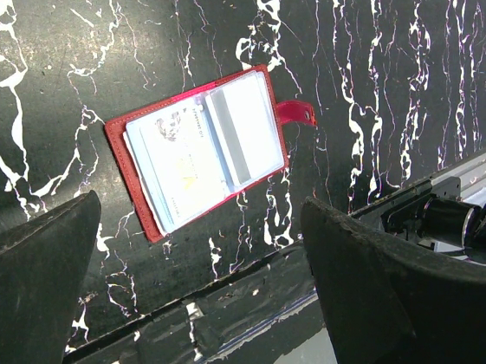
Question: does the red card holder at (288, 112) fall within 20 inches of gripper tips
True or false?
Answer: True

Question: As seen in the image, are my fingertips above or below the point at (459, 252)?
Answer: Above

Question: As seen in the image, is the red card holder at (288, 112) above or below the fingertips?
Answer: Above

